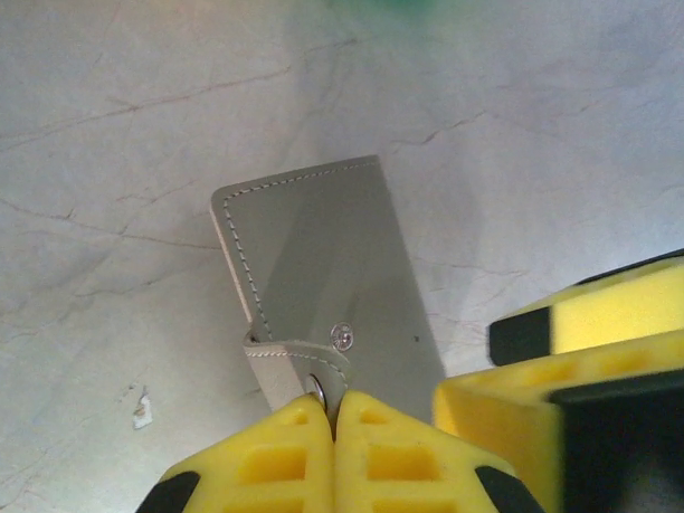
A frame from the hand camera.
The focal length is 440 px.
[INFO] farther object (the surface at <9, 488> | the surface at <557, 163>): The surface at <557, 163>.
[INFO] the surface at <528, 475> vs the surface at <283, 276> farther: The surface at <283, 276>.
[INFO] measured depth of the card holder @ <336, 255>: 13.6 centimetres.
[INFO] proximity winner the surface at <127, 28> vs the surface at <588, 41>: The surface at <127, 28>.
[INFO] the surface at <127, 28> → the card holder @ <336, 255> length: 9.7 centimetres.
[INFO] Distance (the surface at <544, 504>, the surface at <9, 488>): 12.5 centimetres.
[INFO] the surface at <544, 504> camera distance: 6.7 centimetres.
